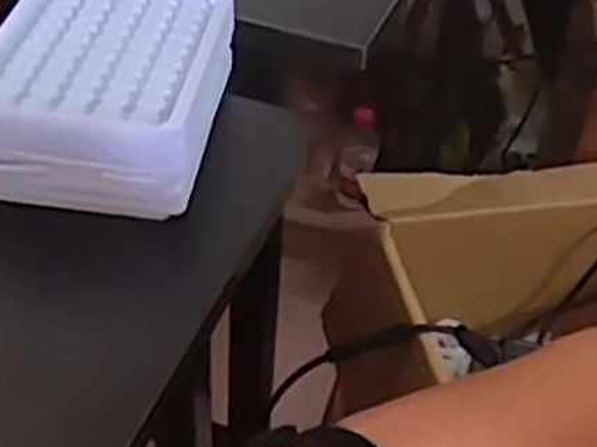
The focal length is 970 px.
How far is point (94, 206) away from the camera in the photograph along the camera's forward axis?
0.439 m

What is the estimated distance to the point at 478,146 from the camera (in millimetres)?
1518

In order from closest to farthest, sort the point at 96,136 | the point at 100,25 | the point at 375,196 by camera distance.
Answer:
the point at 96,136 → the point at 100,25 → the point at 375,196

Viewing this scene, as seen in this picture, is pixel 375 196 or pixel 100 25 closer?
pixel 100 25

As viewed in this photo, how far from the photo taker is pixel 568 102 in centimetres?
148.5

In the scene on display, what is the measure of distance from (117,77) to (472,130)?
1118mm

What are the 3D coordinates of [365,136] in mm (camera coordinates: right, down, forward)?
(110, -140, 1568)

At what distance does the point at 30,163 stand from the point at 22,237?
0.046 metres

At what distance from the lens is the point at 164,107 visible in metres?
0.416

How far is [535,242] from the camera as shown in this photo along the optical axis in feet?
2.477

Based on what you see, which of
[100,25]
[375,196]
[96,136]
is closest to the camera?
[96,136]

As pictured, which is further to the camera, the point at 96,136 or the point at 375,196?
the point at 375,196

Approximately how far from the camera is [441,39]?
1335 mm

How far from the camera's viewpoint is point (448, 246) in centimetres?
73.7

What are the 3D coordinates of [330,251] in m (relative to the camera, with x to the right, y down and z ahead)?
(0.051, 0.046, 1.549)

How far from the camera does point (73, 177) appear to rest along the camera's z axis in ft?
1.400

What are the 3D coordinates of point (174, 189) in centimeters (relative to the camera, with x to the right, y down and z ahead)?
(-5.3, -1.4, 42.4)

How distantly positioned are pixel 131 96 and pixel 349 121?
1.155m

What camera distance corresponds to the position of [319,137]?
159.8 cm

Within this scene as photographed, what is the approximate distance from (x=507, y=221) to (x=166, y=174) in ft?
1.239

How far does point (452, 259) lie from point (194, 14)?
34.8 cm

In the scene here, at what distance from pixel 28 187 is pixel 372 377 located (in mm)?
338
